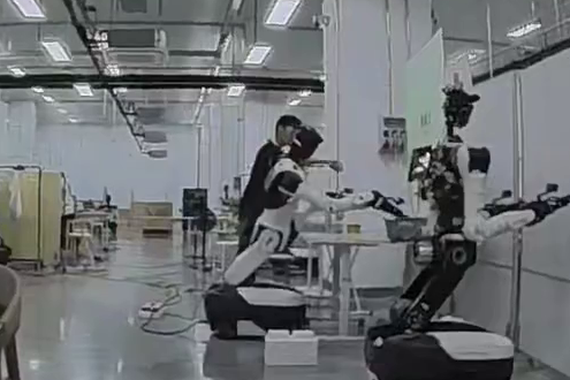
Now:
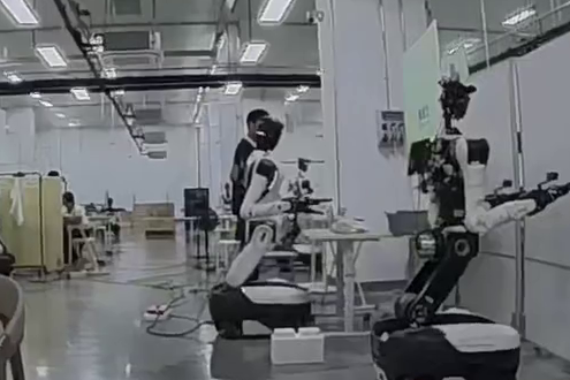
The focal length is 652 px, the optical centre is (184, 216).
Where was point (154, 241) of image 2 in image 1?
[152, 239]
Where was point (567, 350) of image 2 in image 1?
[560, 362]
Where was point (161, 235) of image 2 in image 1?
[159, 233]
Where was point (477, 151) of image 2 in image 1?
[478, 160]
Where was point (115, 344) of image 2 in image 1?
[108, 340]
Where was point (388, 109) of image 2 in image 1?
[390, 116]
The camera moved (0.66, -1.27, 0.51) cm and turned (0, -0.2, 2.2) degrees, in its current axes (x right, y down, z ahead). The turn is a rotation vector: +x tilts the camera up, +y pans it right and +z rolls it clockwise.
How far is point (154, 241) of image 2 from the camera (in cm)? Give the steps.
Same point in image 1: (152, 239)
Lens distortion: small
Corrected for the turn = (152, 239) rotated by (0, 0.2, -2.2) degrees = (155, 240)
Shift in x = 155 - 154 = 1 px, too small to triangulate
Estimated depth ~ 799.2 cm
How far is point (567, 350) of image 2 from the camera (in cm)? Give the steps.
Same point in image 1: (560, 362)
Lens distortion: too large to triangulate
Estimated depth ~ 310.5 cm
